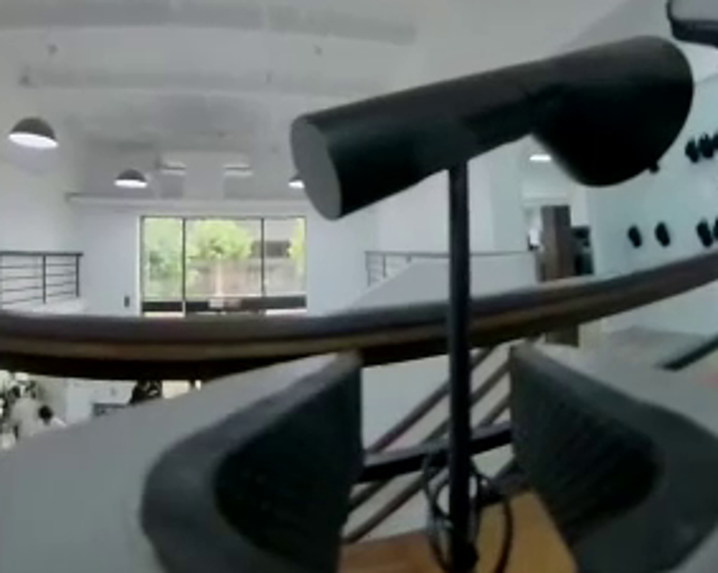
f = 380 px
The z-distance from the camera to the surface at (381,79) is 17.8 feet.
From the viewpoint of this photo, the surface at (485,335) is 1.9 feet away.
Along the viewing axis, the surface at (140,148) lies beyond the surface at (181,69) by 5.4 feet.
